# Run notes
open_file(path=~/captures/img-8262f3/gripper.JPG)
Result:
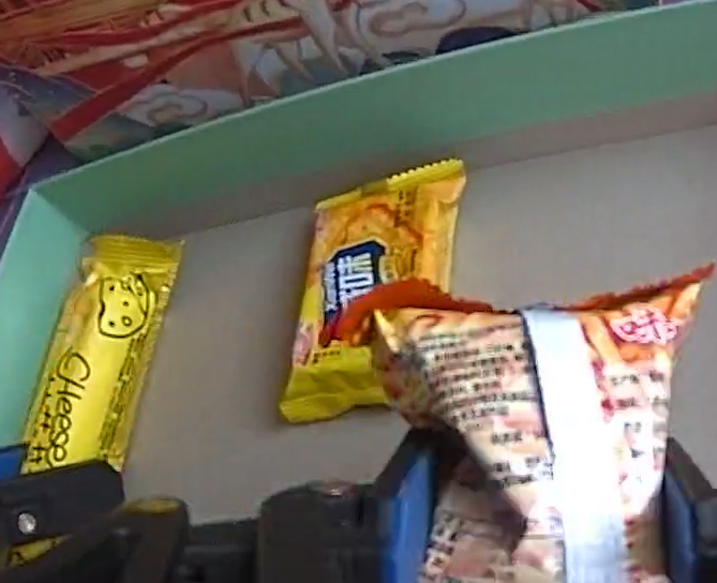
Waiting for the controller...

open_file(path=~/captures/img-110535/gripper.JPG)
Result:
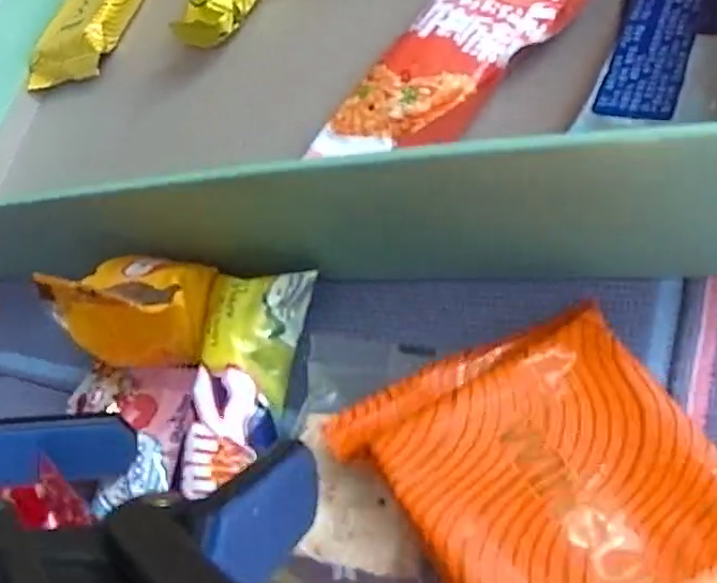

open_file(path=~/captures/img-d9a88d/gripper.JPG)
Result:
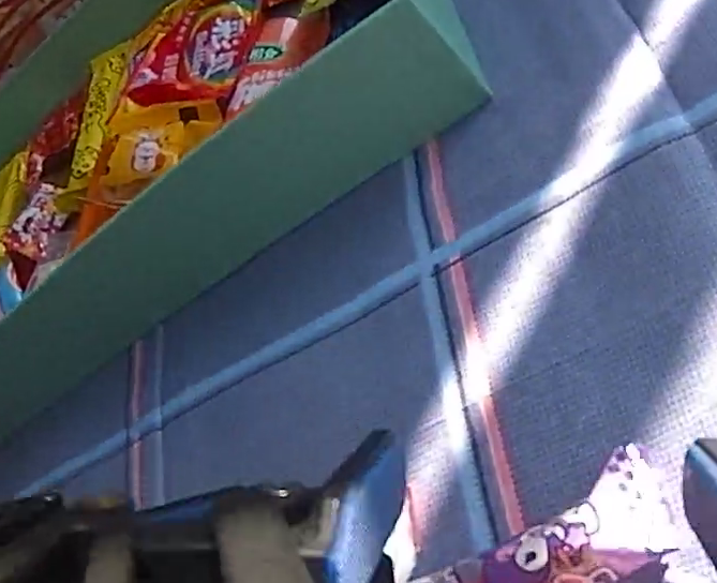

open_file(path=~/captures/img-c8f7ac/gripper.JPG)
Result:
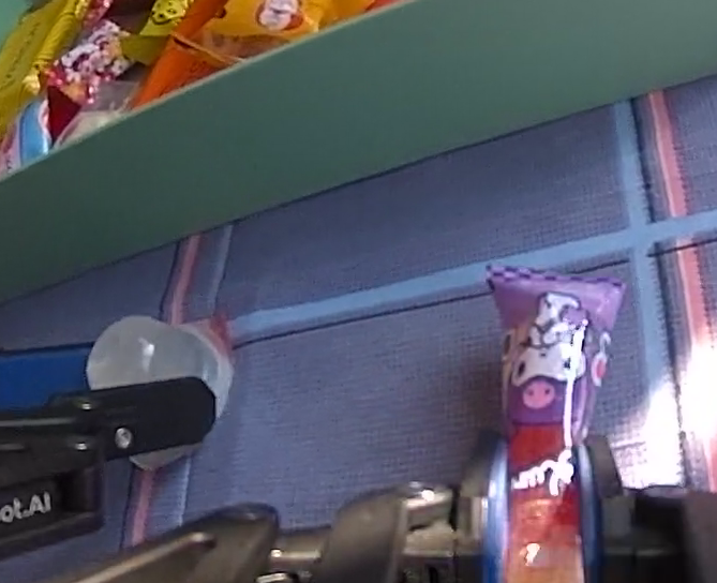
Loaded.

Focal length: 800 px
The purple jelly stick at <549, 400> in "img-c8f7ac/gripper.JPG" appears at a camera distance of 13.8 centimeters.
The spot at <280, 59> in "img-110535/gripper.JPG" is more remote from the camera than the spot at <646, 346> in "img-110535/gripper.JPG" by 12.1 centimeters.
